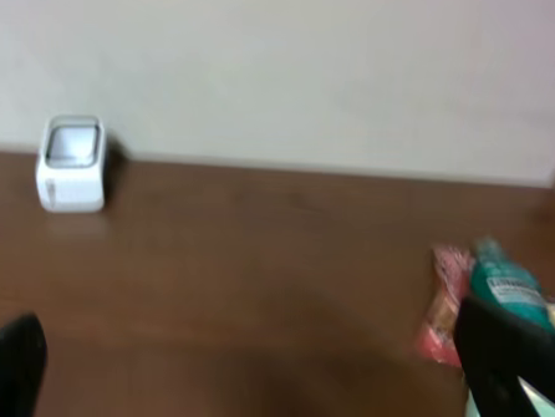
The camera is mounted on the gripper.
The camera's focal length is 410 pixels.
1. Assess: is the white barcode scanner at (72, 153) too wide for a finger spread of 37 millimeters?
yes
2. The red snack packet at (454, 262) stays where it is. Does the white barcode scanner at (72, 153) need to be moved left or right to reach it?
right
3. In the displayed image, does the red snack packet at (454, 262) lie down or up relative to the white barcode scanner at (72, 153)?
down
